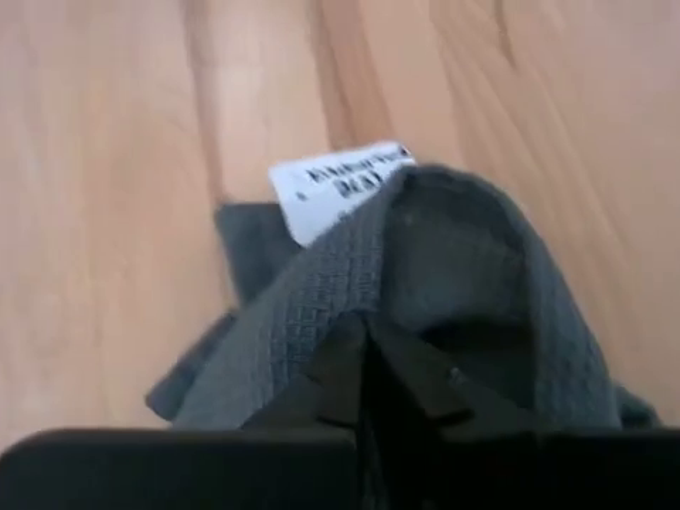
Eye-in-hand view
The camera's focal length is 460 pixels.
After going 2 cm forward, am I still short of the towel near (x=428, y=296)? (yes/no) No.
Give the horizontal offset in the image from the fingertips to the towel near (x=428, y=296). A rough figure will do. About 0.02 m right.
